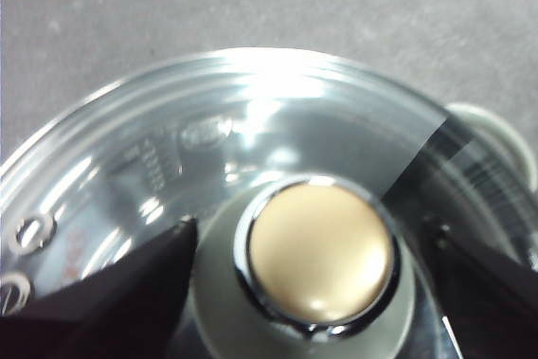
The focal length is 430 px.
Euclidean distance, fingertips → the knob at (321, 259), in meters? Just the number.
0.019
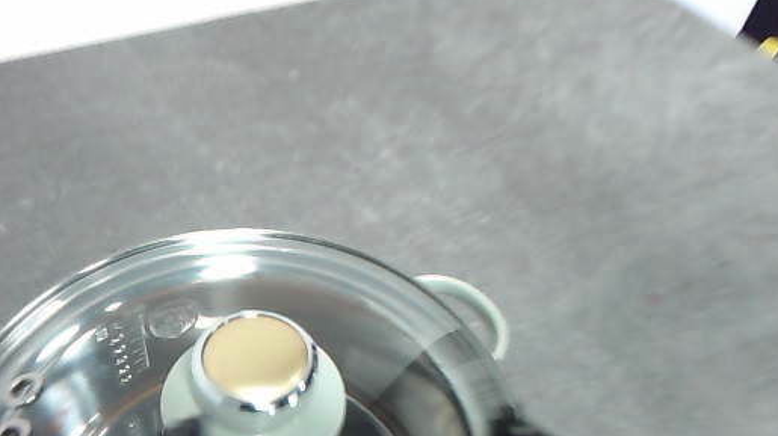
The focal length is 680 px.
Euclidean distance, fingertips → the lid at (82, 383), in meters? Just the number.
0.229
